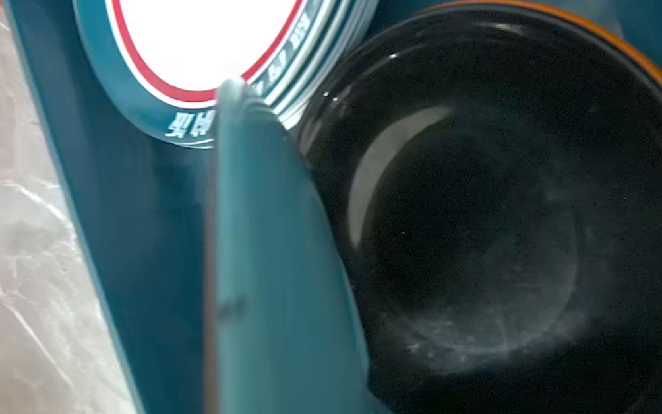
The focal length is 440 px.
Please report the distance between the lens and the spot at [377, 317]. 7.1 inches.
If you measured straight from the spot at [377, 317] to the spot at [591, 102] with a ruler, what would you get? 4.2 inches.
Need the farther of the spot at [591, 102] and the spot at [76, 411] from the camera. The spot at [76, 411].
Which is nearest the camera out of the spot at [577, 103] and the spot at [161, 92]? The spot at [577, 103].
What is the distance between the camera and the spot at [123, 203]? 9.1 inches.
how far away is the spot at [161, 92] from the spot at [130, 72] 1.0 inches.
